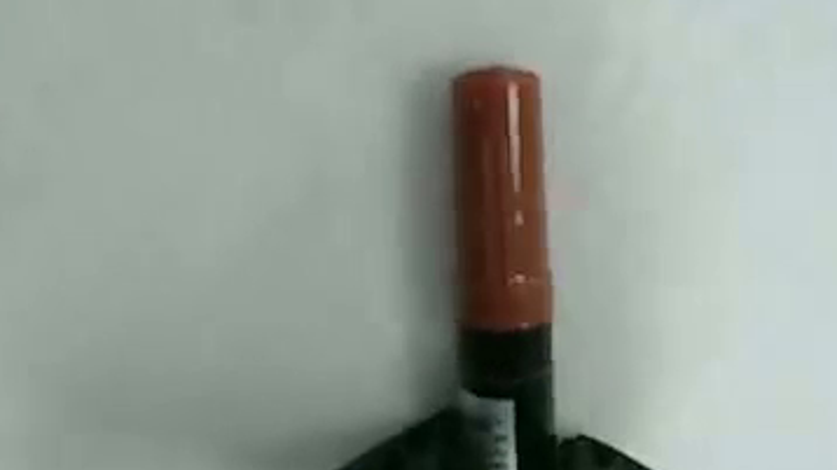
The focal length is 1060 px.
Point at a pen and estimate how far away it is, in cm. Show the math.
Pixel: (496, 204)
Endpoints: (468, 458), (554, 456)
Apparent size = √((554 − 468)² + (458 − 456)²) = 86 px
Physical size ≈ 1.1 cm
Depth = focal length × physical size / apparent size = 1060 × 1.1 / 86 = 13.6 cm
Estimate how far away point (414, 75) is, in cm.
14.0
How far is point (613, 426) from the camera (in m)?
0.159
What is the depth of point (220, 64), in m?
0.136
